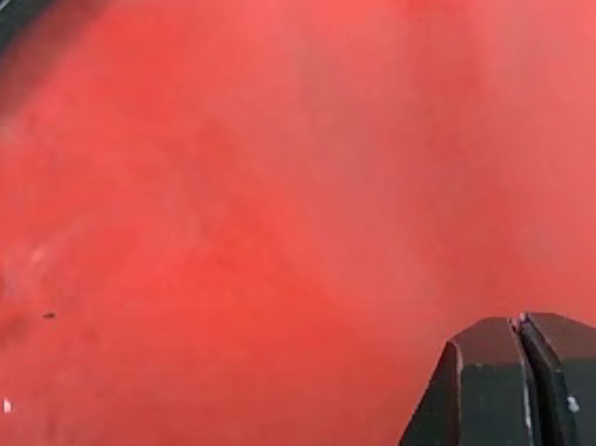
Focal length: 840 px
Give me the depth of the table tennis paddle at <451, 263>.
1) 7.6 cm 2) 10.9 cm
2
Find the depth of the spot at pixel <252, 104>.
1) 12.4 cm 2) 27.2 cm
1
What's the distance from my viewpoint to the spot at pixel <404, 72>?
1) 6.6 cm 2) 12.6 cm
2
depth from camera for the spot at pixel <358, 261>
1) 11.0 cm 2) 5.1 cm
1
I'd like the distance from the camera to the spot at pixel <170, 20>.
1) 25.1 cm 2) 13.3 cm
2
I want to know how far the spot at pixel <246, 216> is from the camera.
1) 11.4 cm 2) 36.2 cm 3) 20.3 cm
1
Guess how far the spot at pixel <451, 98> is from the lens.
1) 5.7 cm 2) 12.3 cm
2
